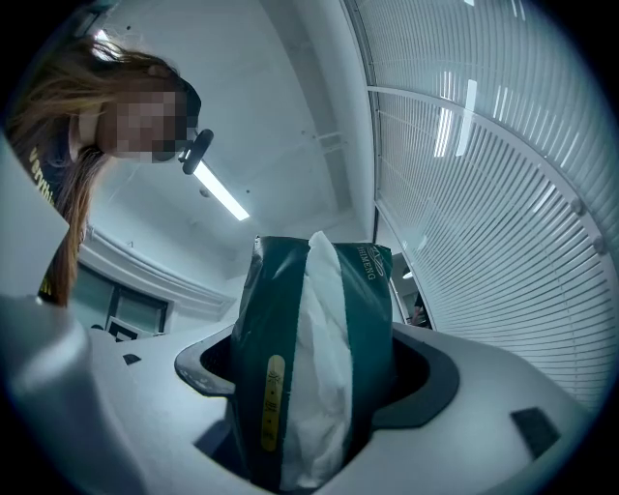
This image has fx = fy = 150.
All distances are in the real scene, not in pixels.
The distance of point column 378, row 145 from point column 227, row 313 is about 353 centimeters.
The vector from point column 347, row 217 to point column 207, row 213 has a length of 276 centimeters.
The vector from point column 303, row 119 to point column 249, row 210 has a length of 180 centimeters.
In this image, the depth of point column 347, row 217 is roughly 296 centimeters.
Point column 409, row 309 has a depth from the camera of 510 centimeters.
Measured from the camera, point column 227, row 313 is 259 centimeters away.
